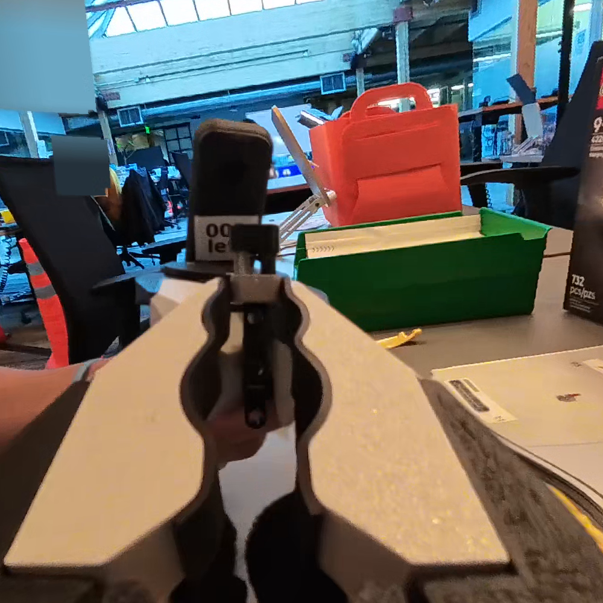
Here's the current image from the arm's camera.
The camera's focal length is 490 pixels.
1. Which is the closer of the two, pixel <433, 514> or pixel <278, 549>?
Pixel <433, 514>
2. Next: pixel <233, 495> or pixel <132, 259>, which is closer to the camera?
Pixel <233, 495>
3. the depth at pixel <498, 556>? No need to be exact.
6 centimetres
